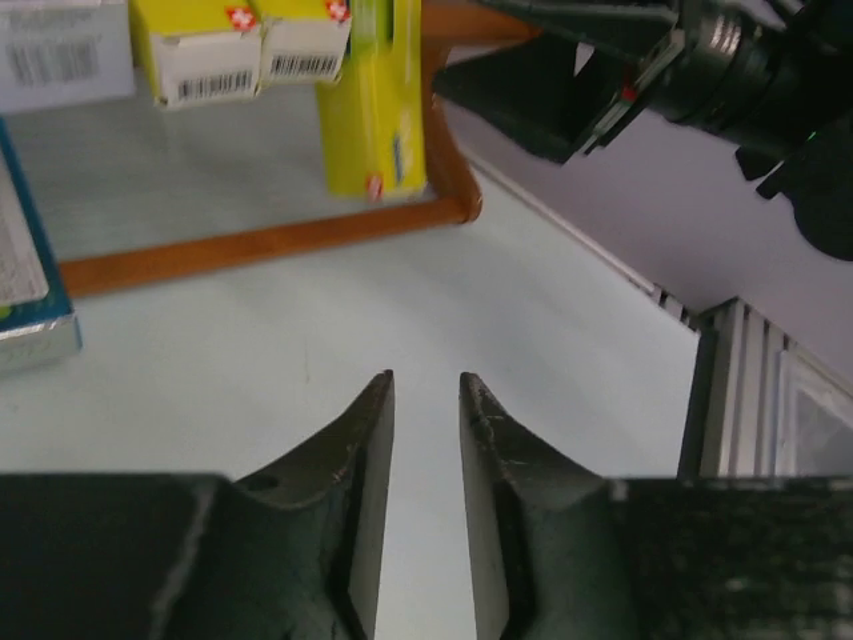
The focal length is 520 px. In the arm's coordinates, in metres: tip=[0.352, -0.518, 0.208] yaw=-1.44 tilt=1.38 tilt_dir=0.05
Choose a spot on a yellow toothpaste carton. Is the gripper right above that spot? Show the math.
Yellow toothpaste carton: pixel (307, 32)
Spot straight below the gripper: (298, 496)
Error right in the image ~ -0.048 m
Error up in the image ~ 0.142 m
Image right, in the arm's axes = (cos(yaw), sin(yaw)) = (cos(-1.44), sin(-1.44)) = (0.130, -0.991)
Image up, in the arm's axes = (-sin(yaw), cos(yaw)) = (0.991, 0.130)
Move = error right * image right + error up * image up = -0.048 * (0.130, -0.991) + 0.142 * (0.991, 0.130) = (0.134, 0.066) m
Target = tip + move = (0.352, -0.518) + (0.134, 0.066) = (0.486, -0.452) m
Distance to move = sqrt(0.134**2 + 0.066**2) = 0.149 m
Lined up (within 0.02 m)? 0.149 >= 0.02, so no
